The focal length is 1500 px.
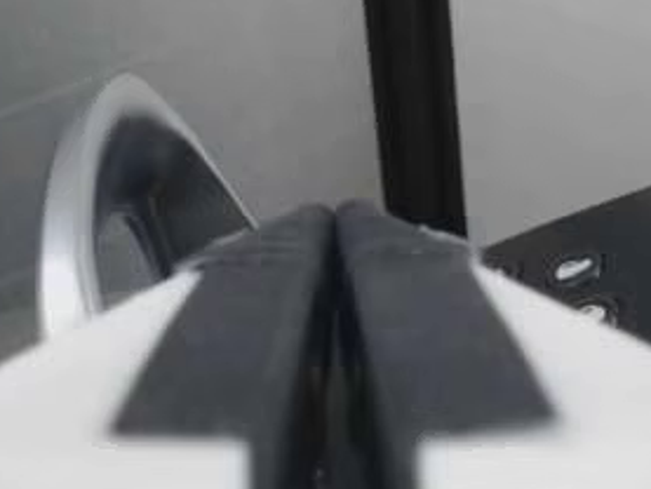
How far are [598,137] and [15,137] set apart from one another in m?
0.219

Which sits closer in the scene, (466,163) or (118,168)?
(118,168)

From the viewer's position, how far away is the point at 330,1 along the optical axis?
0.441 meters

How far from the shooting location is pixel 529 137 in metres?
0.499

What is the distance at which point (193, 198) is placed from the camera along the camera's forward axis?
0.914ft

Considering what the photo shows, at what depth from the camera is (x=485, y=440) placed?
0.069m

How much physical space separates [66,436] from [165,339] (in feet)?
0.051

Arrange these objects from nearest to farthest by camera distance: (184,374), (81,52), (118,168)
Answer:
1. (184,374)
2. (118,168)
3. (81,52)

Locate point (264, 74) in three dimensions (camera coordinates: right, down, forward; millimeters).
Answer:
(-18, -50, 434)

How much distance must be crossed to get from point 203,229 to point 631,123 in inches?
11.09

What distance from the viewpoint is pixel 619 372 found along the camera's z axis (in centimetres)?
7.8

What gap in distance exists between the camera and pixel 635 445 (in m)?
0.068

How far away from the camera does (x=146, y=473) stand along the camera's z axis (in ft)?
0.215

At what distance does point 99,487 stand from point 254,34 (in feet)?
1.214

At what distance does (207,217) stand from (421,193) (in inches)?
7.76

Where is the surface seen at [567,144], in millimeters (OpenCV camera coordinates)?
(83, -34, 511)

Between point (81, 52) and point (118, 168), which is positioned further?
point (81, 52)

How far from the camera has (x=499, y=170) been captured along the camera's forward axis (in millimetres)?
495

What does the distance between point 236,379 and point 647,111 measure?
47.1 cm

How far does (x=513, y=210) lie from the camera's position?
505 mm

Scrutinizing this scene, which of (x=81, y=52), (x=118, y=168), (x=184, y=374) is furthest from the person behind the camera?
(x=81, y=52)

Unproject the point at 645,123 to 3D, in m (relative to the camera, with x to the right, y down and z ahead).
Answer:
(0.114, -0.043, 0.532)

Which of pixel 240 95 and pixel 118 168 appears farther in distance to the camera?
pixel 240 95
